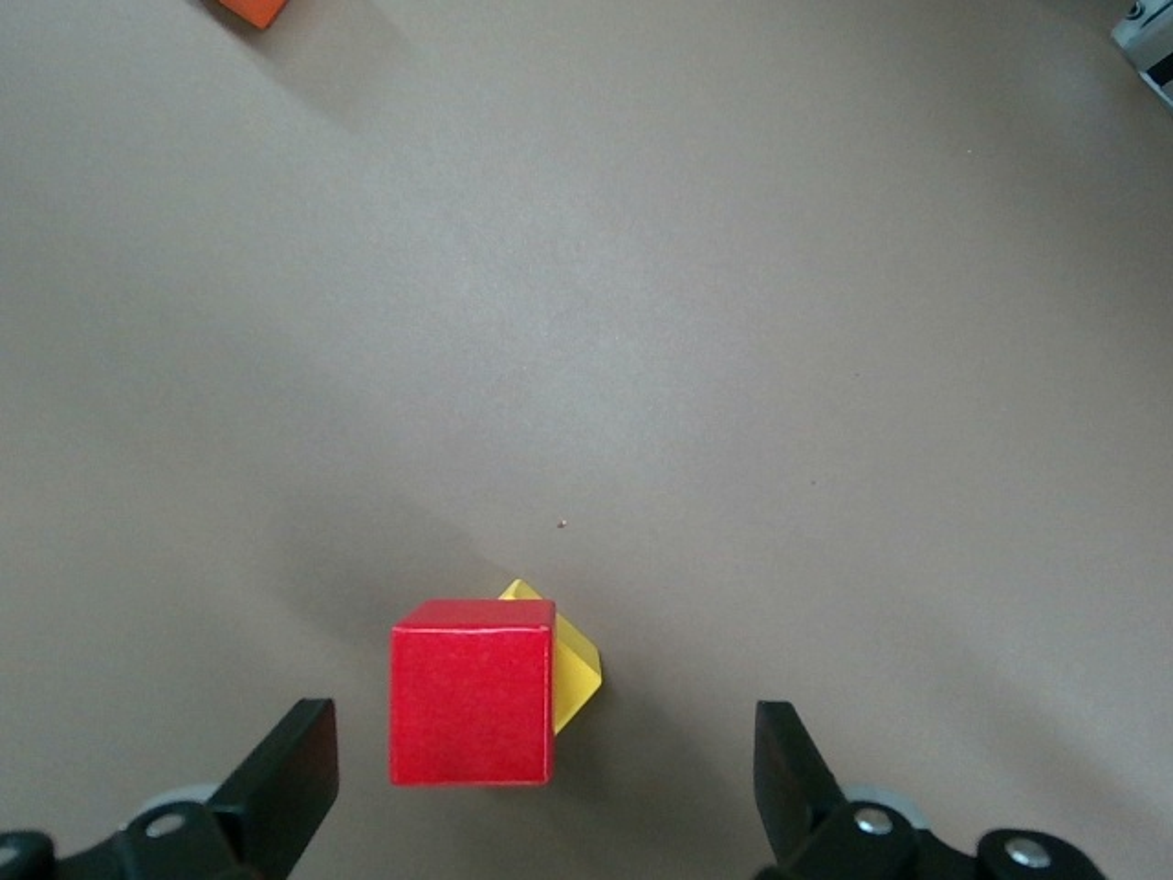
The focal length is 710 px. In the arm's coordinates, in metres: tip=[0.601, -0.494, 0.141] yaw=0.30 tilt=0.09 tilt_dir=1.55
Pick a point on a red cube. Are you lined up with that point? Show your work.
Red cube: at (471, 693)
Where the gripper would land: (553, 653)
Error right in the picture ~ -0.025 m
Error up in the picture ~ -0.011 m
Picture right, in the arm's axes = (cos(yaw), sin(yaw)) = (cos(0.30), sin(0.30)) = (0.955, 0.296)
Picture up, in the arm's axes = (-sin(yaw), cos(yaw)) = (-0.296, 0.955)
Move = error right * picture right + error up * picture up = -0.025 * (0.955, 0.296) + (-0.011) * (-0.296, 0.955) = (-0.021, -0.018) m
Target = tip + move = (0.601, -0.494) + (-0.021, -0.018) = (0.580, -0.512) m
Length of the move = sqrt((-0.021)**2 + (-0.018)**2) = 0.028 m
Lined up (within 0.02 m)? 0.028 >= 0.02, so no
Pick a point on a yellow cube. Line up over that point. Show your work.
Yellow cube: at (580, 664)
Where the gripper would land: (553, 653)
Error right in the picture ~ 0.008 m
Error up in the picture ~ -0.019 m
Picture right, in the arm's axes = (cos(yaw), sin(yaw)) = (cos(0.30), sin(0.30)) = (0.955, 0.296)
Picture up, in the arm's axes = (-sin(yaw), cos(yaw)) = (-0.296, 0.955)
Move = error right * picture right + error up * picture up = 0.008 * (0.955, 0.296) + (-0.019) * (-0.296, 0.955) = (0.013, -0.016) m
Target = tip + move = (0.601, -0.494) + (0.013, -0.016) = (0.614, -0.510) m
Length of the move = sqrt(0.013**2 + (-0.016)**2) = 0.021 m
Already lined up (within 0.02 m)? 0.021 >= 0.02, so no
